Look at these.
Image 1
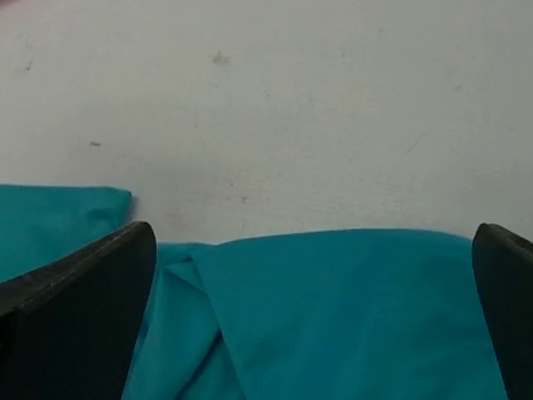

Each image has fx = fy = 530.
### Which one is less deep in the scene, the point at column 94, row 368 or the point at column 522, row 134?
The point at column 94, row 368

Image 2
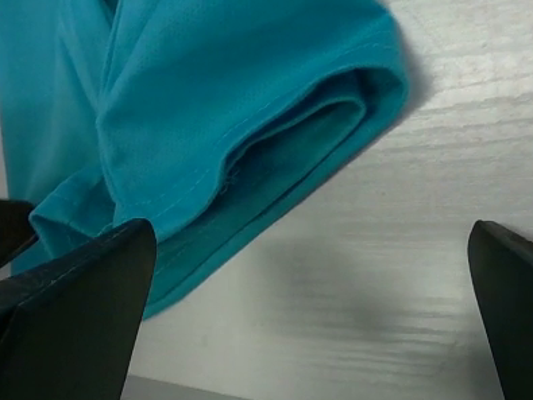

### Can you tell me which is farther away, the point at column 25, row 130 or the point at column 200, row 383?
The point at column 25, row 130

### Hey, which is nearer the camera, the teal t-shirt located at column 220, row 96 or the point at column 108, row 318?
The point at column 108, row 318

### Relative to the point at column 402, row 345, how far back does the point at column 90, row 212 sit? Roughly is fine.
6 cm

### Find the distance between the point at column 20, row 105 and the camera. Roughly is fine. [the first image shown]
50 cm

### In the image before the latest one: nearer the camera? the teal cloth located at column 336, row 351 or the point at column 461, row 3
The teal cloth located at column 336, row 351

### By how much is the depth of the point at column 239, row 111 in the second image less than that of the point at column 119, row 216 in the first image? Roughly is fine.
24 cm

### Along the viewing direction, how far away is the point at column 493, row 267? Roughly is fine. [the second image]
13 cm

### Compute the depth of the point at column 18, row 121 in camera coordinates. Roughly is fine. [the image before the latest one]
49 cm

